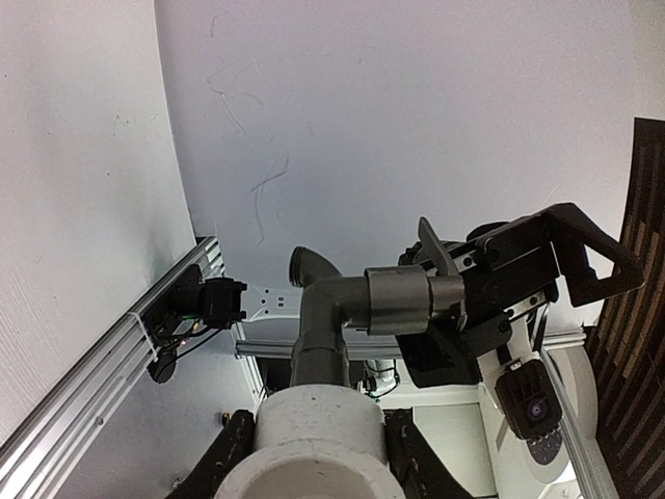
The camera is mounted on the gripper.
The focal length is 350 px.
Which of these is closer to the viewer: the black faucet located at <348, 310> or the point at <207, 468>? the point at <207, 468>
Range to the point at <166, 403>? 55.9 cm
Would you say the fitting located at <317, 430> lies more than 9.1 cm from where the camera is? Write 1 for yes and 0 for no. 0
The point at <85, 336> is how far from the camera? 40.9 cm
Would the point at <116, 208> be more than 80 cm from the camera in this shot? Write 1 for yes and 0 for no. 0
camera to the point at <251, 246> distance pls 76.9 cm
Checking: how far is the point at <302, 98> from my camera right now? 62.1 cm
